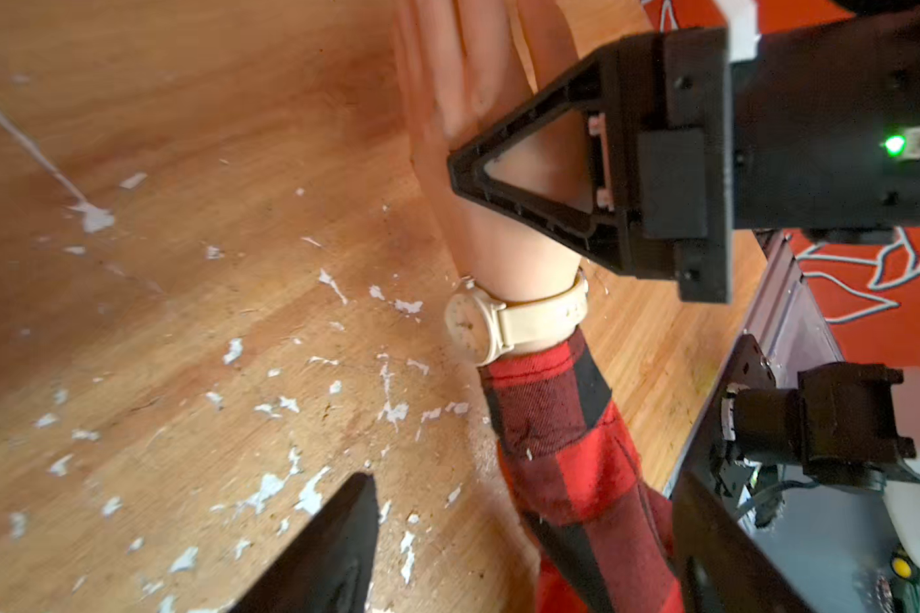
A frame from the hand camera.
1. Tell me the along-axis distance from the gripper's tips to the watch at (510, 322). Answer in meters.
0.094 meters
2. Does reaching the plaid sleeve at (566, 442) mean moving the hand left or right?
Right
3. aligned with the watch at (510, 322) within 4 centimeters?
Yep
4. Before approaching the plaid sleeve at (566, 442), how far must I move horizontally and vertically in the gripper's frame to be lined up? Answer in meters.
Right 0.020 meters; down 0.077 meters
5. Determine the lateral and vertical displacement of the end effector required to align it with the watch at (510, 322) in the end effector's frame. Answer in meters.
Left 0.005 meters; down 0.028 meters
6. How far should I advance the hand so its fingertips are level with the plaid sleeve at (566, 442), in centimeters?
7.7 centimeters
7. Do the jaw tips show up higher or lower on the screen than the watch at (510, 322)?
Lower
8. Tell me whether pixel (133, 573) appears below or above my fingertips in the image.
Below
